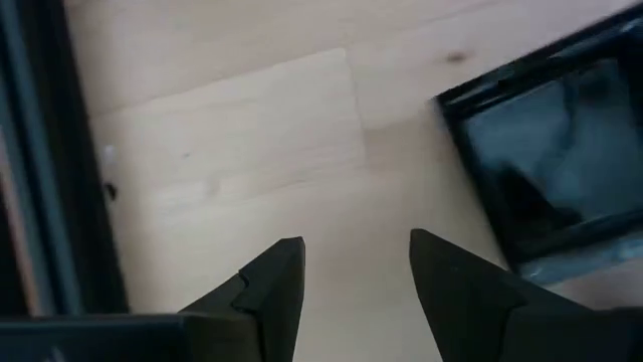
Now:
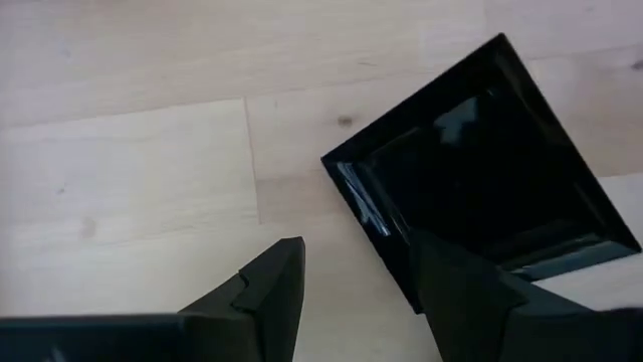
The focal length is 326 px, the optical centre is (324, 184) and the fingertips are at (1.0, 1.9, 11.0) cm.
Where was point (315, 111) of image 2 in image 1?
[422, 51]
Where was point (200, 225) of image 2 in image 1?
[310, 179]
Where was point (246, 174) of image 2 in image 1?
[352, 125]
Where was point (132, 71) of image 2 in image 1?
[236, 35]
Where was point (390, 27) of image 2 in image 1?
out of view
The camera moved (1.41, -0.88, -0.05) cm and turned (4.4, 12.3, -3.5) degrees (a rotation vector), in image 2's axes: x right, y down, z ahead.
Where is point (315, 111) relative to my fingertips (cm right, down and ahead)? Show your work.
Match in image 1: (422, 51)
Lens distortion: small
Corrected for the turn = (422, 51) rotated by (-4.4, -12.3, 3.5) degrees = (354, 88)
Shift in x = 354 - 315 = 39 px
Pixels from centre = 354 - 324 = 30 px
Depth = (focal length * move right - pixels from centre * move ahead) / shift = (326 * 1.41 - 30 * (-0.05)) / 39 = (459.66 - (-1.5)) / 39 = 461.16 / 39 = 11.8 cm
Right of the camera = (x - centre x) * depth / focal length = (315 - 324) * 11.8 / 326 = -0.3 cm
Down from the camera = (y - centre y) * depth / focal length = (111 - 184) * 11.8 / 326 = -2.6 cm
Offset = (right, down, depth) - fingertips = (-0.3, -2.6, 11.8) - (1.0, 1.9, 11.0) = (-1.3, -4.5, 0.8) cm
Between the fingers? no
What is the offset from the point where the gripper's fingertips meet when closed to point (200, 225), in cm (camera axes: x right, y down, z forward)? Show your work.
Match in image 1: (310, 179)
Lens distortion: small
Corrected for the turn = (310, 179) rotated by (-4.4, -12.3, 3.5) degrees = (238, 201)
Shift in x = 238 - 200 = 38 px
Pixels from centre = 238 - 324 = -86 px
Depth = (focal length * move right - pixels from centre * move ahead) / shift = (326 * 1.41 - (-86) * (-0.05)) / 38 = (459.66 - 4.3) / 38 = 455.36 / 38 = 12.0 cm
Right of the camera = (x - centre x) * depth / focal length = (200 - 324) * 12.0 / 326 = -4.6 cm
Down from the camera = (y - centre y) * depth / focal length = (225 - 184) * 12.0 / 326 = 1.5 cm
Offset = (right, down, depth) - fingertips = (-4.6, 1.5, 12.0) - (1.0, 1.9, 11.0) = (-5.6, -0.4, 1.0) cm
Between the fingers? no
